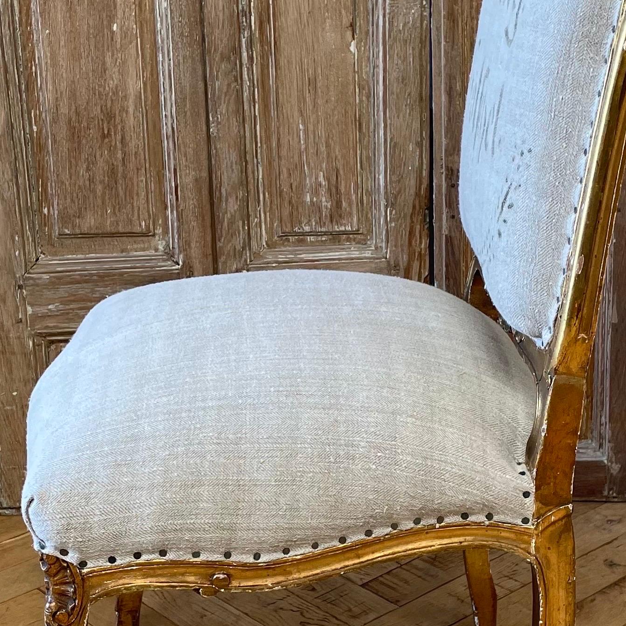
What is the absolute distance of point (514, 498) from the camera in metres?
1.13

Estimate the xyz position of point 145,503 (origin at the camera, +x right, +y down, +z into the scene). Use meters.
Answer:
(-0.14, 0.16, 1.08)

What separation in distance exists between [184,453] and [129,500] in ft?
0.20

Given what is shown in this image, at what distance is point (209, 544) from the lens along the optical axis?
109cm

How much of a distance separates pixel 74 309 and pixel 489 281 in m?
0.86

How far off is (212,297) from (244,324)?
0.11 meters

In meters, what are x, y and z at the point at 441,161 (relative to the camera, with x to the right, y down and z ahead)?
(0.20, -0.23, 1.91)

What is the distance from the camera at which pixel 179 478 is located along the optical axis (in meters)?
1.08

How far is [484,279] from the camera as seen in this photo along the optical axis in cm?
139

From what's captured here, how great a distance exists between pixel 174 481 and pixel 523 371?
0.39 m

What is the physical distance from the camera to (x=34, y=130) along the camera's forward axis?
1.93 metres

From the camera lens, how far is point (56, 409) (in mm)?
1191

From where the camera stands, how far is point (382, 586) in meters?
1.79

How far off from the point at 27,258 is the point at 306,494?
1.02 meters

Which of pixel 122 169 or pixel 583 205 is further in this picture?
pixel 122 169

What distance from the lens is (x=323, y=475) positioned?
109 centimetres

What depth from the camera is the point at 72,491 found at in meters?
1.08

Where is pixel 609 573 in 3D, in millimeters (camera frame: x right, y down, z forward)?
(431, 379, 1792)

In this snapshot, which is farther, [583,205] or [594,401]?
[594,401]

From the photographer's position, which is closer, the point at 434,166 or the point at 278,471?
the point at 278,471

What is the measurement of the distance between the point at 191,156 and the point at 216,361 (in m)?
0.82
